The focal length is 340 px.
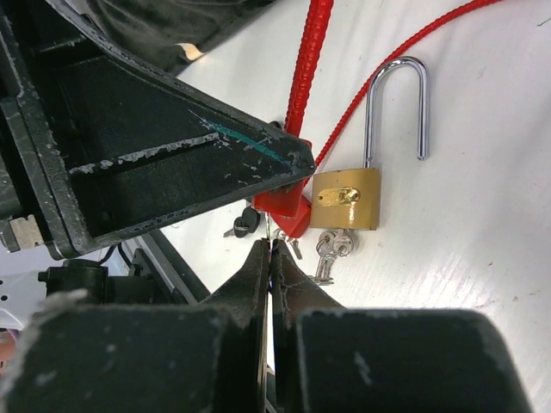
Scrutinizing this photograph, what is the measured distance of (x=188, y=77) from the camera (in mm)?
526

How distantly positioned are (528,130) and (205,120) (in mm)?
176

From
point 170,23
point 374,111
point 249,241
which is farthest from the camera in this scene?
point 170,23

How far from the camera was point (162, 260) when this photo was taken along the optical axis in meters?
0.52

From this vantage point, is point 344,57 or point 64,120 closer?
point 64,120

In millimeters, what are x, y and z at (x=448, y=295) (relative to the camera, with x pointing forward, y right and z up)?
(201, 105, -53)

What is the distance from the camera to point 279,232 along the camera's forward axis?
30.3 centimetres

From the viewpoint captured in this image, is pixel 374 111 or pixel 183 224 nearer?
pixel 374 111

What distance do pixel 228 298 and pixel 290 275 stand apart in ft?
0.08

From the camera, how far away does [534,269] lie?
172mm

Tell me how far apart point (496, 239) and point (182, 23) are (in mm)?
410

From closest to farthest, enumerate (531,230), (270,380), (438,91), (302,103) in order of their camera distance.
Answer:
(270,380) → (302,103) → (531,230) → (438,91)

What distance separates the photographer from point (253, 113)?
0.38m

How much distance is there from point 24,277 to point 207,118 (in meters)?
0.39

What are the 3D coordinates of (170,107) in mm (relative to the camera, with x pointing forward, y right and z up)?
(112, -35, 34)

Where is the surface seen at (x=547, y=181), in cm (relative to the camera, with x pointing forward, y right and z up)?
(17.3, 14.2, 1.4)

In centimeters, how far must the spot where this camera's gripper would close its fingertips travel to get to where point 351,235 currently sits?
12.5

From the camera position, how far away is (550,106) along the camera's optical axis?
0.578 feet

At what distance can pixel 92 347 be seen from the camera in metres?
0.03

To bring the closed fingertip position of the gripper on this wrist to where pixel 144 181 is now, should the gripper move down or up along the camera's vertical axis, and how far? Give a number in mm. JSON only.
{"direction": "up", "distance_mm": 26}

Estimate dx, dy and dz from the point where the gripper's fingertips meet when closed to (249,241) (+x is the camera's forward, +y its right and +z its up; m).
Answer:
(0.205, -0.026, -0.019)

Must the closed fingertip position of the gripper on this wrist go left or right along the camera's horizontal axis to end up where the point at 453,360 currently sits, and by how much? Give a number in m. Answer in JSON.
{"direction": "right", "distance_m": 0.019}

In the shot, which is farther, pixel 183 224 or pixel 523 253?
pixel 183 224

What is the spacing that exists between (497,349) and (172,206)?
0.10m

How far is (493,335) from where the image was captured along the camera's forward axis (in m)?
0.03

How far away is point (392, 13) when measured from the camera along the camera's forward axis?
258 mm

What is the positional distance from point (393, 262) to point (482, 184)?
75mm
